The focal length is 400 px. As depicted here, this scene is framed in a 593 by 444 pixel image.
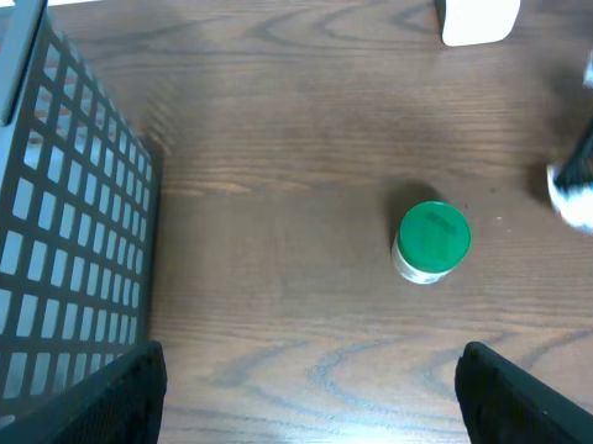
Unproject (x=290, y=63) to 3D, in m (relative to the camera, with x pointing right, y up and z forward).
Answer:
(-0.007, 0.218, 0.551)

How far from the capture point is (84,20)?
62.1 cm

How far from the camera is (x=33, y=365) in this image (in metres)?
0.257

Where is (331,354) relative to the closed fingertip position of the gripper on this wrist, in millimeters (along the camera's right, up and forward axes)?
(36, -108, 333)

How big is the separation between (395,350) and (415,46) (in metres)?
0.395

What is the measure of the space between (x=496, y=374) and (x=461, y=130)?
46.7 centimetres

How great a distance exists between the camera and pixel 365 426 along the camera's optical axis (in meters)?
0.404

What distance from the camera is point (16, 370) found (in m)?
0.241

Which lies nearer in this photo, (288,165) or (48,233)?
(48,233)

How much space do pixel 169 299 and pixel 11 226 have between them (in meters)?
0.245

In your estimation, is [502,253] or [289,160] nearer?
[502,253]

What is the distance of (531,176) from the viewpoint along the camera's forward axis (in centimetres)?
46.0

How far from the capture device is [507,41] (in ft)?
1.707

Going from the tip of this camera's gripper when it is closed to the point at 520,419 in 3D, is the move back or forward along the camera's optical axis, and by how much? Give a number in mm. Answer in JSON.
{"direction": "back", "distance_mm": 27}

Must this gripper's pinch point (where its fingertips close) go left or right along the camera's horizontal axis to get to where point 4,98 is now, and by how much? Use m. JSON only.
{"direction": "left", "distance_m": 0.169}

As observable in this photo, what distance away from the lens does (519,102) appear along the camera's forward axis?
49.1 centimetres

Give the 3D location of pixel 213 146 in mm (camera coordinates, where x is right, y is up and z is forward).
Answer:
(-108, 99, 525)

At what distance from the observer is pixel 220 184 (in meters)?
0.506

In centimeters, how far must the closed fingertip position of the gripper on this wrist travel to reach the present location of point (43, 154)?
26.4

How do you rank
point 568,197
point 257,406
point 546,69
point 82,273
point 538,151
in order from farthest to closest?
1. point 546,69
2. point 538,151
3. point 257,406
4. point 568,197
5. point 82,273

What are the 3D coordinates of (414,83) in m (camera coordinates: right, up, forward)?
(0.154, 0.181, 0.517)

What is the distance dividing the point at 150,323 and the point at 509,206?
0.434 meters

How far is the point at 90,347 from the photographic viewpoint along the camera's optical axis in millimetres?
331

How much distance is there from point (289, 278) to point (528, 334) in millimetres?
261

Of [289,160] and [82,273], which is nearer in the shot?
[82,273]

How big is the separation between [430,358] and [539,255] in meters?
0.166

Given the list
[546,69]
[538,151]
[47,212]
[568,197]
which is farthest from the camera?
[546,69]
